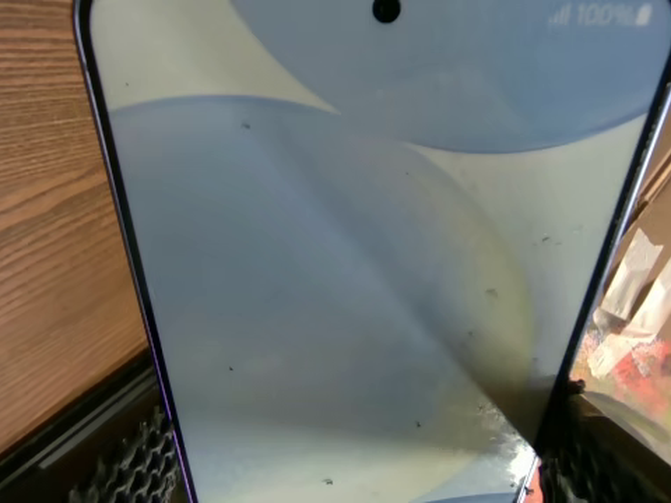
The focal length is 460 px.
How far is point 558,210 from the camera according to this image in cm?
6.8

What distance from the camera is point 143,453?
8.6cm

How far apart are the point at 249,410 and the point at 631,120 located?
80mm

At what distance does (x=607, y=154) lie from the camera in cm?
6.4

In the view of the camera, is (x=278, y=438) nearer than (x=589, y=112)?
No

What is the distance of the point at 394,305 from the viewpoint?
0.08m

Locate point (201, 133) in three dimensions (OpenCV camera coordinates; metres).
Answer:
(-0.019, -0.016, 0.063)

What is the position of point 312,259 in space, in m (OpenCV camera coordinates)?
(-0.004, 0.001, 0.072)

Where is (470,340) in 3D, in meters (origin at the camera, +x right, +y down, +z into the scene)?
(0.024, 0.016, 0.079)

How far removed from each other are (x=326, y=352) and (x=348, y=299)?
12 millimetres

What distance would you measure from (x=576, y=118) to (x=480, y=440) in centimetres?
6.4

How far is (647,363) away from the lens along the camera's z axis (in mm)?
923

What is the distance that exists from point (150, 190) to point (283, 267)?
0.02m

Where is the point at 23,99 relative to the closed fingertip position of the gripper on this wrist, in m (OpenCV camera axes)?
(-0.150, -0.106, 0.122)

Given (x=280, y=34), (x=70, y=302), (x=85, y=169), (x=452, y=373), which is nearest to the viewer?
(x=280, y=34)

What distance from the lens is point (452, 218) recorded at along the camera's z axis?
0.226 feet

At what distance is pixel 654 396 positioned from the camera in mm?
916

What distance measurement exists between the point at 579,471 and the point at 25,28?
26.1 cm

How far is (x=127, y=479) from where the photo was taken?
0.267ft

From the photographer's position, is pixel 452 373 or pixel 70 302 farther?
pixel 70 302

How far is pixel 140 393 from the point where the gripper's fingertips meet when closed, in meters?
0.41

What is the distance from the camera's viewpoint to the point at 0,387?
290mm

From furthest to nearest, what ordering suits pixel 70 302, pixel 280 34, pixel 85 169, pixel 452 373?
1. pixel 70 302
2. pixel 85 169
3. pixel 452 373
4. pixel 280 34

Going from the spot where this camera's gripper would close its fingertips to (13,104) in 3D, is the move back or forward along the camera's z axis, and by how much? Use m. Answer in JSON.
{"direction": "forward", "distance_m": 0.119}

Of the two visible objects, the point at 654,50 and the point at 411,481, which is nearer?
the point at 654,50

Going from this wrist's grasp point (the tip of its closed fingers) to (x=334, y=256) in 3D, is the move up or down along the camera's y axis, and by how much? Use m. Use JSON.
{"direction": "up", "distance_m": 0.033}
